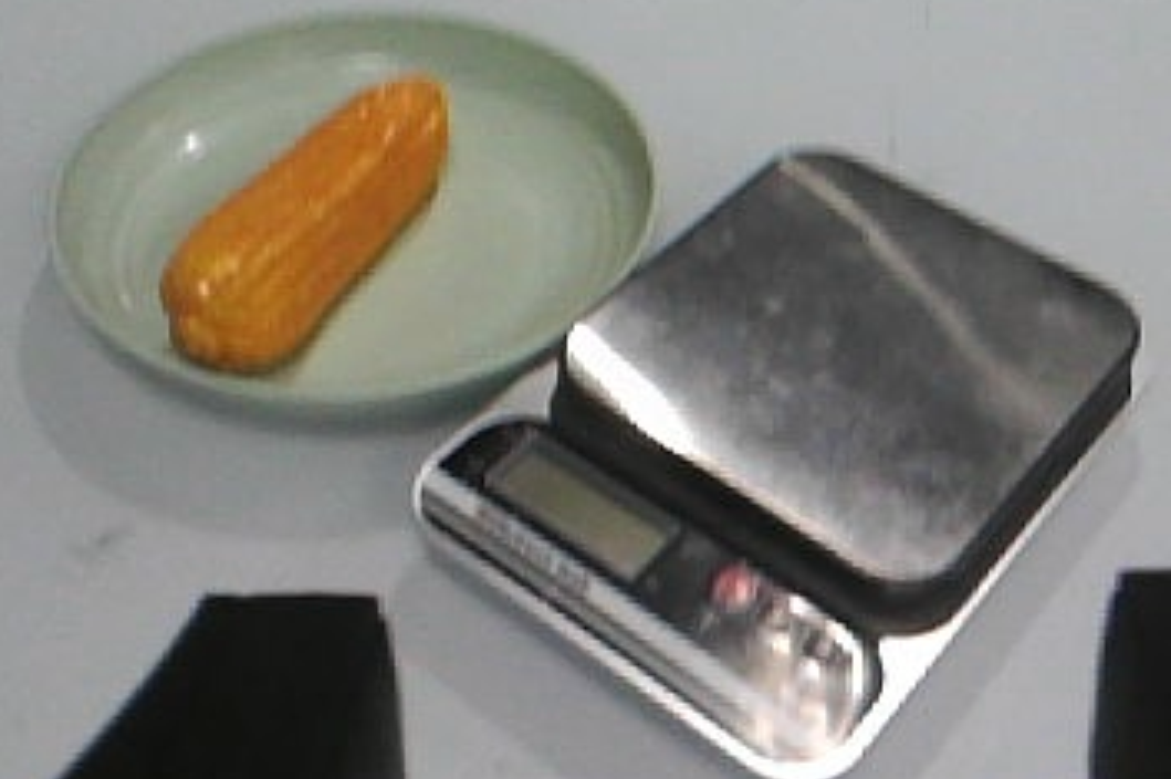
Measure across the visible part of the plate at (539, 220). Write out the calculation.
True size: about 19.2 cm
Edges: (51, 215), (651, 215)
Size in pixels = 651 - 51 = 600 px
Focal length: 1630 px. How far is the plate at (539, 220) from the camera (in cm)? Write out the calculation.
Distance from the camera = focal length * true size / size in pixels = 1630 * 19.2 / 600 = 52.2 cm
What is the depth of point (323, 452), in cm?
49.3
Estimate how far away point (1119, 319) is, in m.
0.497
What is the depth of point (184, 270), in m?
0.483
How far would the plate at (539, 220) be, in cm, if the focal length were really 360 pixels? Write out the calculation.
Distance from the camera = focal length * true size / size in pixels = 360 * 19.2 / 600 = 11.5 cm
